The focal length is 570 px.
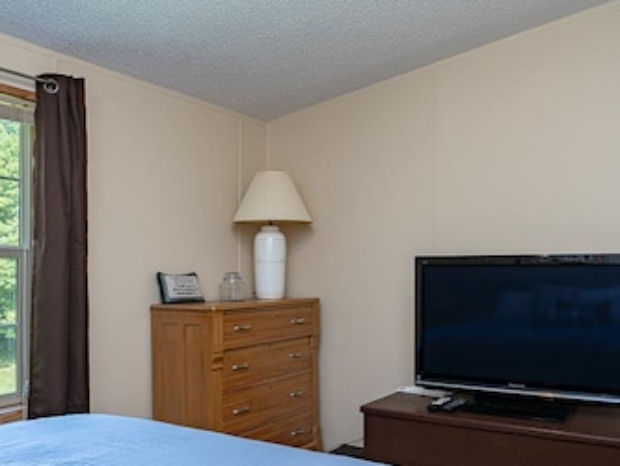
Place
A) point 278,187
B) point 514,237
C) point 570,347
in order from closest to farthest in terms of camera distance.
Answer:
point 570,347
point 514,237
point 278,187

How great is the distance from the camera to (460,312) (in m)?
2.75

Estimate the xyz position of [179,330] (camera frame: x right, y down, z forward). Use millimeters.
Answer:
(-662, 513, 3036)

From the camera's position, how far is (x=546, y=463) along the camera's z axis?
219cm

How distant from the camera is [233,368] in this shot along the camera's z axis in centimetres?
296

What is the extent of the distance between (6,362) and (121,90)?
4.69ft

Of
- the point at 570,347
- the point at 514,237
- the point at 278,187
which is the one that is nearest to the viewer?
the point at 570,347

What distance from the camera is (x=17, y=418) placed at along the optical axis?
2647mm

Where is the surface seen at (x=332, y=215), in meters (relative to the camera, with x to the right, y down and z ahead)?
(0.15, -0.11, 3.68)

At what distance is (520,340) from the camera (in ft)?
8.39

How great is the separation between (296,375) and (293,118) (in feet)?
5.50

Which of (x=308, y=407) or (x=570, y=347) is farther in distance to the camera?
(x=308, y=407)

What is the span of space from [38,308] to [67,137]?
2.51 feet

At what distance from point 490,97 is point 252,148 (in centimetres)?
159

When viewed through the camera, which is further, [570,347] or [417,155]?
[417,155]

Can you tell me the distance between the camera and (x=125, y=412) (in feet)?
9.92

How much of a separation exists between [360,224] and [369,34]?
1139 mm

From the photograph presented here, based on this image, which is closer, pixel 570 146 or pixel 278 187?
pixel 570 146

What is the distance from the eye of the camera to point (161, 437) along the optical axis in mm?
1617

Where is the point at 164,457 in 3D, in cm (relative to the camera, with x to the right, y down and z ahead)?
(-35, 56, 143)

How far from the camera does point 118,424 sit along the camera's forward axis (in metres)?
1.77

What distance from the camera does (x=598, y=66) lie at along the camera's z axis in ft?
9.09

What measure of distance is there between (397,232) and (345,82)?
933 mm
